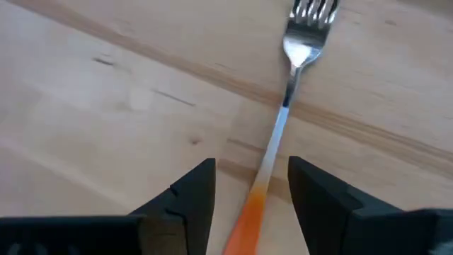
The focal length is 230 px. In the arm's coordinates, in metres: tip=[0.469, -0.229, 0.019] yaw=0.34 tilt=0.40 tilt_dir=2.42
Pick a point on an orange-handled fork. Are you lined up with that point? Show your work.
Orange-handled fork: pixel (279, 135)
Where the gripper would land: (256, 161)
Gap right in the picture ≈ 0.013 m
Gap up in the picture ≈ 0.015 m
Picture right, in the arm's axes = (cos(yaw), sin(yaw)) = (cos(0.34), sin(0.34)) = (0.943, 0.333)
Picture up, in the arm's axes = (-sin(yaw), cos(yaw)) = (-0.333, 0.943)
Move = gap right · picture right + gap up · picture up = 0.013 · (0.943, 0.333) + 0.015 · (-0.333, 0.943) = (0.007, 0.018) m
New position = tip + move = (0.469, -0.229) + (0.007, 0.018) = (0.476, -0.211) m
Length of the move = √(0.007² + 0.018²) = 0.019 m
Lined up (within 0.02 m)? 0.019 < 0.02, so yes
